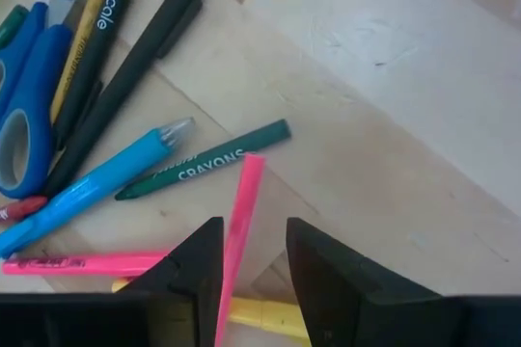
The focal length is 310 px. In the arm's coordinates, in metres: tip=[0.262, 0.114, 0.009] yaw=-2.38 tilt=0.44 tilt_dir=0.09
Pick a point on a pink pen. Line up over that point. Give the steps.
Pink pen: at (242, 212)
Spot straight below the gripper: (269, 215)
Error right in the picture ≈ -0.009 m
Error up in the picture ≈ 0.003 m
Picture right, in the arm's axes = (cos(yaw), sin(yaw)) = (cos(-2.38), sin(-2.38)) = (-0.724, -0.690)
Picture up, in the arm's axes = (-sin(yaw), cos(yaw)) = (0.690, -0.724)
Move = error right × picture right + error up × picture up = -0.009 × (-0.724, -0.690) + 0.003 × (0.690, -0.724) = (0.009, 0.004) m
New position = tip + move = (0.262, 0.114) + (0.009, 0.004) = (0.271, 0.118) m
Distance to move = √(0.009² + 0.004²) = 0.010 m
Lined up before moving (within 0.02 m)? 0.010 < 0.02, so yes
